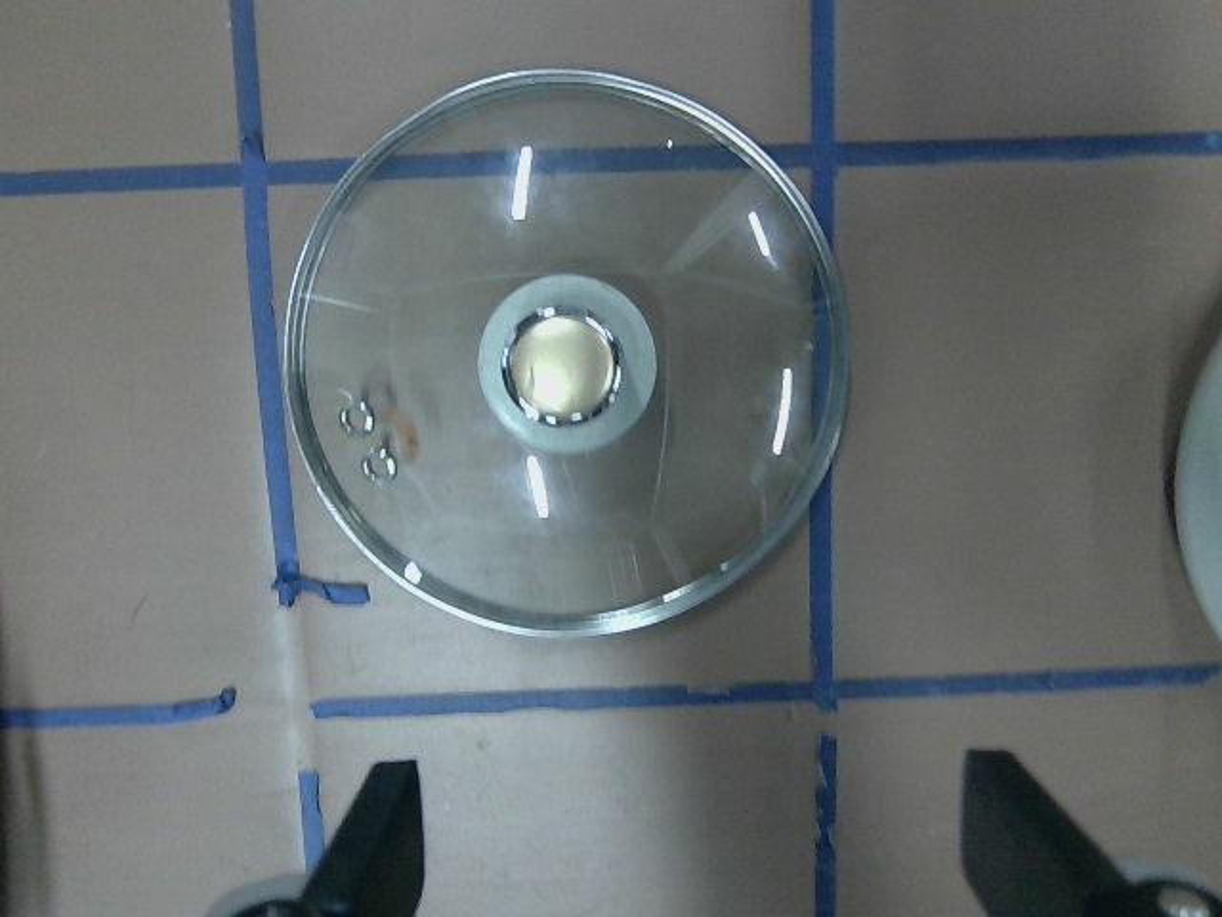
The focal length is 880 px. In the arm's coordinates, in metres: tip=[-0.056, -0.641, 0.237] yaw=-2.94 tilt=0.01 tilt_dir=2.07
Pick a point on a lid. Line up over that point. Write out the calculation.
Lid: pixel (566, 348)
Spot straight below the gripper: (642, 528)
Gap right in the picture ≈ -0.029 m
Gap up in the picture ≈ 0.078 m
Picture right, in the arm's axes = (cos(yaw), sin(yaw)) = (cos(-2.94), sin(-2.94)) = (-0.980, -0.200)
Picture up, in the arm's axes = (-sin(yaw), cos(yaw)) = (0.200, -0.980)
Move = gap right · picture right + gap up · picture up = -0.029 · (-0.980, -0.200) + 0.078 · (0.200, -0.980) = (0.044, -0.071) m
Goal = tip + move = (-0.056, -0.641) + (0.044, -0.071) = (-0.012, -0.712) m
Distance to move = √(0.044² + (-0.071)²) = 0.084 m
Lined up to begin with (within 0.02 m)? 0.084 ≥ 0.02, so no
